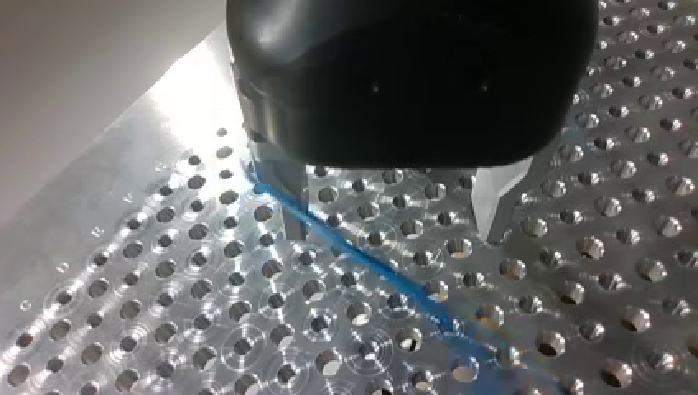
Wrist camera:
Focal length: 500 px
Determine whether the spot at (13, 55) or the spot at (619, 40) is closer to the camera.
the spot at (619, 40)
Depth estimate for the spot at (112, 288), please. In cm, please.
around 20.3 cm
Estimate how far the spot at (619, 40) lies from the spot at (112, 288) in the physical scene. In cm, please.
around 25.1 cm
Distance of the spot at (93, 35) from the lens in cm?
around 32.5 cm
